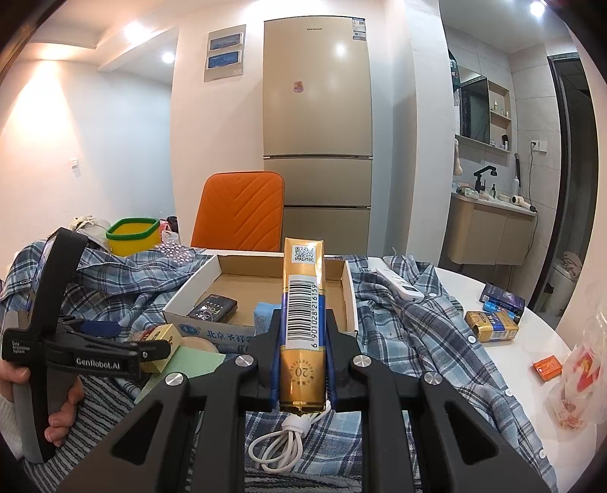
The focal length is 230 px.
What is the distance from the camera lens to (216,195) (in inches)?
29.50

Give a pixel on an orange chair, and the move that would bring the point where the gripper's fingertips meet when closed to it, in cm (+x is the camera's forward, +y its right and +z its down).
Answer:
[243,212], offset (58.7, -19.3, -17.3)

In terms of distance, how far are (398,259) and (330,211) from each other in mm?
684

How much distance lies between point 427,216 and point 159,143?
11.347 ft

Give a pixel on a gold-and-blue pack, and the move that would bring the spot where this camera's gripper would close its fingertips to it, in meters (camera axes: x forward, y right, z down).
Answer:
(304, 296), offset (-0.030, -0.001, -0.019)

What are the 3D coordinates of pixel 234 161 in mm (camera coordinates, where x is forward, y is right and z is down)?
(1540, -499, -681)

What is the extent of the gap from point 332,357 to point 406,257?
0.442 meters

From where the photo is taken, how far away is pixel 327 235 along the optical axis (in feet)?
3.806

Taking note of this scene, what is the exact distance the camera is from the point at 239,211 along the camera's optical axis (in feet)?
2.365

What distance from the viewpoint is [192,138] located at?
58.25 inches

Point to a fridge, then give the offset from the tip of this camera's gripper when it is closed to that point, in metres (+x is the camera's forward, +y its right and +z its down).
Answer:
(317, 114), offset (0.804, 0.062, -0.689)

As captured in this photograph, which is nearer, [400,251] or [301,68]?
[301,68]

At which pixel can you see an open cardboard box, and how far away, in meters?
(190, 296), 0.323 meters

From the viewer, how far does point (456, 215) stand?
1162 mm

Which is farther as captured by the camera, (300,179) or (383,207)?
(383,207)

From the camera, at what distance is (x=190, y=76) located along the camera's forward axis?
4.150 ft

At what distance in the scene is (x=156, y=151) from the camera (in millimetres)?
2612

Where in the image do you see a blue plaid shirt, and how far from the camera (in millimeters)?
(417, 322), 266 millimeters

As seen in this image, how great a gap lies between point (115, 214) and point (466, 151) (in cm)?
368.8

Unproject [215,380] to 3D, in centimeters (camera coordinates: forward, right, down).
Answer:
(6.2, -2.8, 3.9)

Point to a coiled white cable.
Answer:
[281,444]

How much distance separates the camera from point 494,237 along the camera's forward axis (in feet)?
3.635
